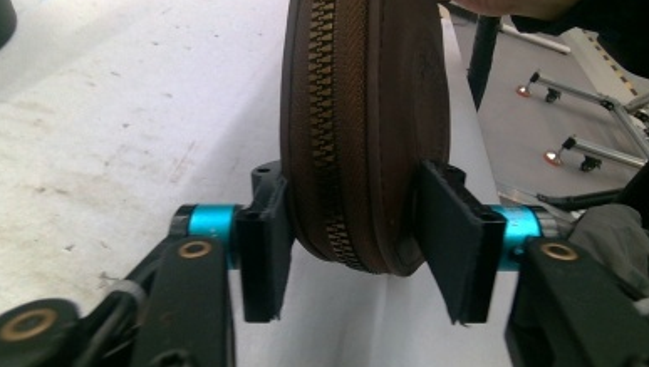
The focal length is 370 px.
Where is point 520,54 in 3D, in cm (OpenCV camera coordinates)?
(134.5, -88.5, 249.3)

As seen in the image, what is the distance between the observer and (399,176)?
95 mm

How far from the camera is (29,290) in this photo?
0.12 meters

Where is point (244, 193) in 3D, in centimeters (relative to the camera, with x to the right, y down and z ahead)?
(-3.6, 0.5, 16.3)

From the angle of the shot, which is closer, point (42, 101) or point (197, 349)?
point (197, 349)

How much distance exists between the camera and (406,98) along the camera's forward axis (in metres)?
0.10

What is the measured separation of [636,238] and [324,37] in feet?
1.17

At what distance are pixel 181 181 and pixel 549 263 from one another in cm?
14.1

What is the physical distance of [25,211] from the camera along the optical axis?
0.13m

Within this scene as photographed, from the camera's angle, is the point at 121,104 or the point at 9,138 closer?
the point at 9,138

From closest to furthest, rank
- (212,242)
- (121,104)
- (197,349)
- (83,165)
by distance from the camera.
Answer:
(197,349) < (212,242) < (83,165) < (121,104)

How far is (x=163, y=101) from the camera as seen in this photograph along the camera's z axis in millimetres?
193

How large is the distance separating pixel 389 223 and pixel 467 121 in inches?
7.60

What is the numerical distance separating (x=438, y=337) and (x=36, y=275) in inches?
5.62

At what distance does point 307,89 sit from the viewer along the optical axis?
3.34 inches

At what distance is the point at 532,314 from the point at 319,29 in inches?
2.90

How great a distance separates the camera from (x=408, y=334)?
13.6 centimetres

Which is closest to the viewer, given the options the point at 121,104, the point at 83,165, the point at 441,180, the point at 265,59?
the point at 441,180

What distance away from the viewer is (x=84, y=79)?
190mm

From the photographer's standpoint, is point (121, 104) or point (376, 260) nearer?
point (376, 260)

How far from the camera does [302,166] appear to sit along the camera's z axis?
8.9cm

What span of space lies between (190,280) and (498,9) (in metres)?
0.27

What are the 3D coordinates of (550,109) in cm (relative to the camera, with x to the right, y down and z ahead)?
(125.4, -40.9, 201.3)
